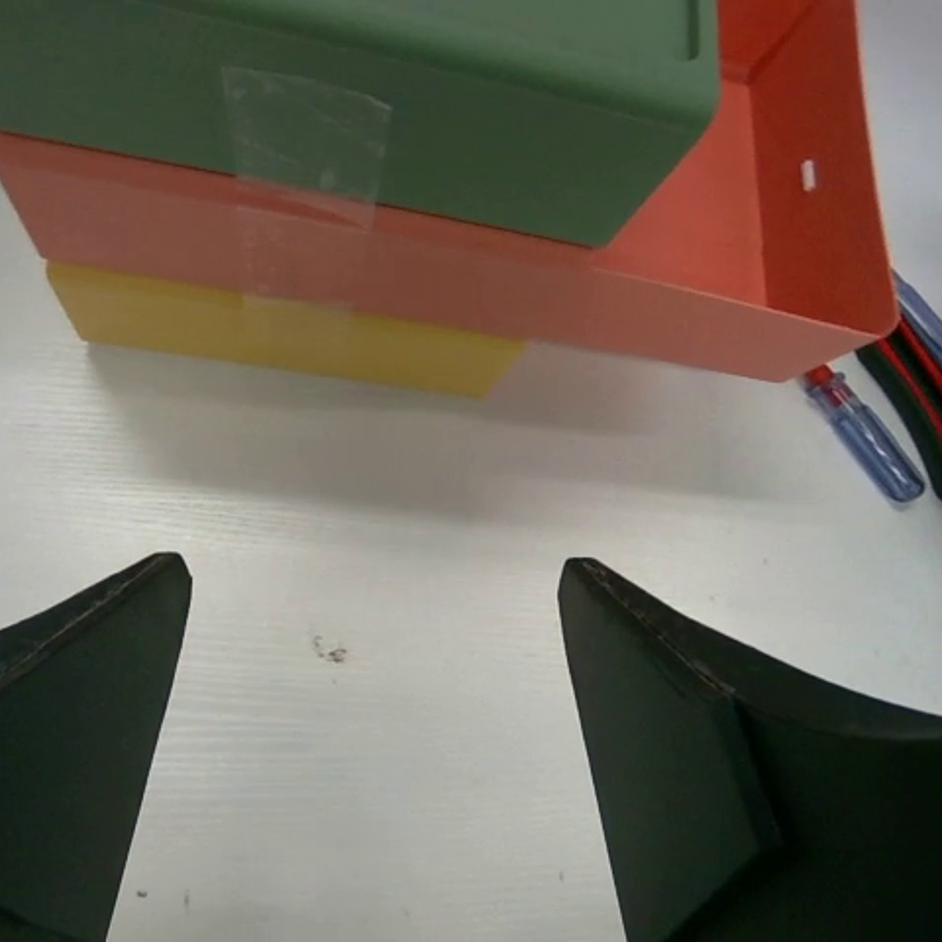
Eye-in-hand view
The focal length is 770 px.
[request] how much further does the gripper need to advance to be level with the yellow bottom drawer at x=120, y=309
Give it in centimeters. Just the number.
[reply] 17.8
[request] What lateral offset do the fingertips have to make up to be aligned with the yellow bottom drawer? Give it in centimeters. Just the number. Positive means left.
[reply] +11.3
